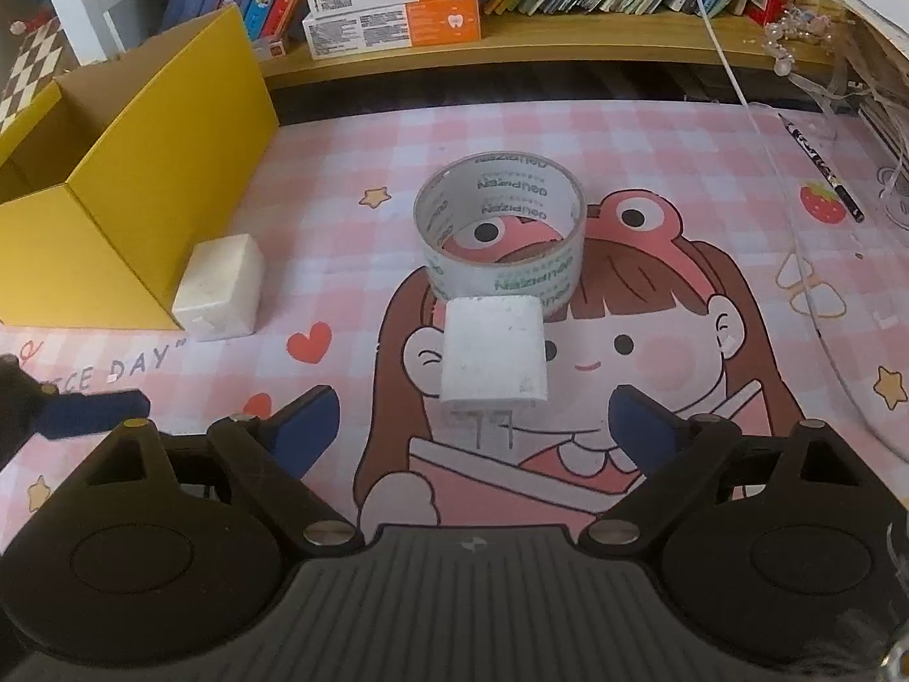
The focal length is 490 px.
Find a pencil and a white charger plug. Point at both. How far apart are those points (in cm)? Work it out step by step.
Pencil: at (820, 166), depth ~ 28.6 cm
White charger plug: at (493, 351), depth ~ 19.8 cm
Difference across the image ~ 27.5 cm
Depth difference = 28.6 - 19.8 = 8.8 cm
Straight-line distance = sqrt(difference across the image**2 + depth difference**2) = sqrt(27.5**2 + 8.8**2) = 28.9 cm
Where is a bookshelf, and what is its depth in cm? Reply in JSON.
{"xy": [486, 38], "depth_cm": 36.5}
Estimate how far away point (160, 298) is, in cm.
23.3
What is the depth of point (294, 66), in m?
0.376
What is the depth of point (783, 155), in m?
0.302
